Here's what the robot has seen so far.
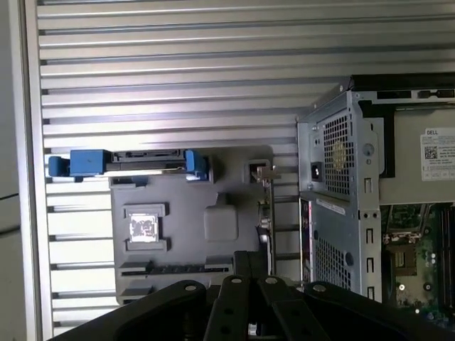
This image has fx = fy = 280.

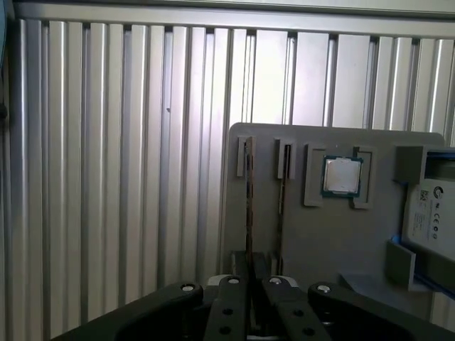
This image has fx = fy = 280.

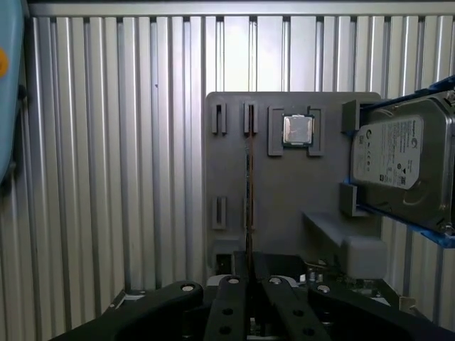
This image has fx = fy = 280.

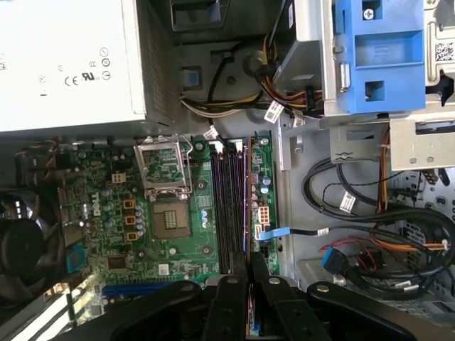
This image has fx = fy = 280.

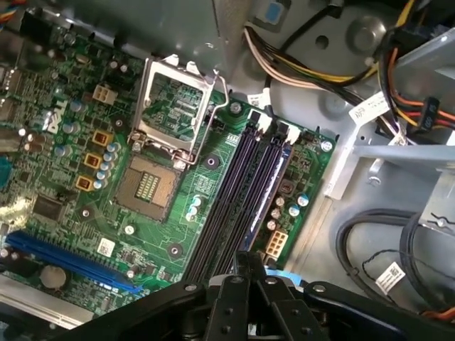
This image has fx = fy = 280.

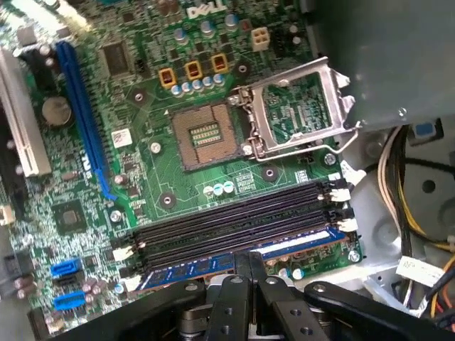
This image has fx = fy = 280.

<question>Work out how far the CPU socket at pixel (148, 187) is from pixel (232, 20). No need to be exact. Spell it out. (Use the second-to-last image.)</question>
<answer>thirteen centimetres</answer>
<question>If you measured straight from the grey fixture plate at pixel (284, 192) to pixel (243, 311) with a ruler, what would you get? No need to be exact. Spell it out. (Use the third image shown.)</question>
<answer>twenty-five centimetres</answer>
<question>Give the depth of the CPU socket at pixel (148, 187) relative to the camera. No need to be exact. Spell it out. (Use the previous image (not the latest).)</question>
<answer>twenty-one centimetres</answer>
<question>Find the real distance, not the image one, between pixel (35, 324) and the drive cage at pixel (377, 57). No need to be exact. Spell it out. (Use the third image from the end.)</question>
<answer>thirty-seven centimetres</answer>
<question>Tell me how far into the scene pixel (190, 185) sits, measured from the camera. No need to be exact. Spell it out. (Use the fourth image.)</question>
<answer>thirty-one centimetres</answer>
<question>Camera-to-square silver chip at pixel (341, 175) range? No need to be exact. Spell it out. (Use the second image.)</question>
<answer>twenty-six centimetres</answer>
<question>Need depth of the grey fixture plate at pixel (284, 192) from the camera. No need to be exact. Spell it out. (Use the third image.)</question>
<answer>thirty-four centimetres</answer>
